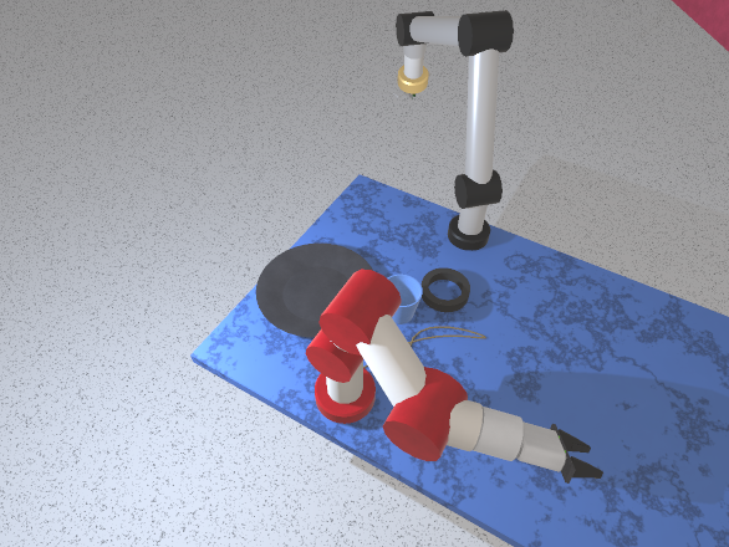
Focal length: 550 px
Say the depth of the surface at (x=244, y=272).
Roughly 6.8 ft.
Which has the larger depth value, the plate at (x=305, y=285) or the surface at (x=249, y=274)?
The surface at (x=249, y=274).
The surface at (x=465, y=281) — depth?
Roughly 3.9 ft.
When you look at this photo, can you tell me which of the two, the surface at (x=562, y=366) or the surface at (x=142, y=218), is positioned farther away from the camera that took it?
The surface at (x=142, y=218).
